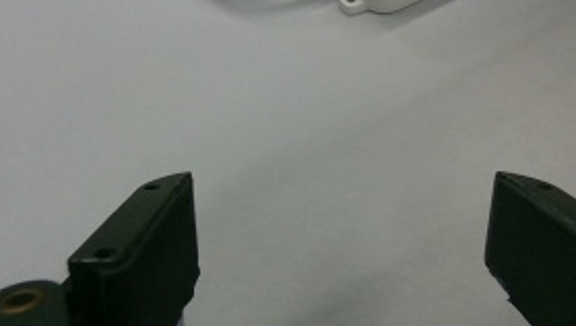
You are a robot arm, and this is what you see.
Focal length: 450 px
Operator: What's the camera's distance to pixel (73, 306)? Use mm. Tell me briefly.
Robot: 69 mm from the camera.
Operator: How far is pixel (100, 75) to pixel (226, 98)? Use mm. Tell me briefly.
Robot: 65 mm or so.
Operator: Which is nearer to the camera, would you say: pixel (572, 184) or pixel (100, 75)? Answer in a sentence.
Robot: Pretty sure it's pixel (572, 184).
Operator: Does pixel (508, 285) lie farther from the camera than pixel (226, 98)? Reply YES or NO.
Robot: NO
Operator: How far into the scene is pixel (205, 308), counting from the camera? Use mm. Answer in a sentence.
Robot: Its depth is about 147 mm.
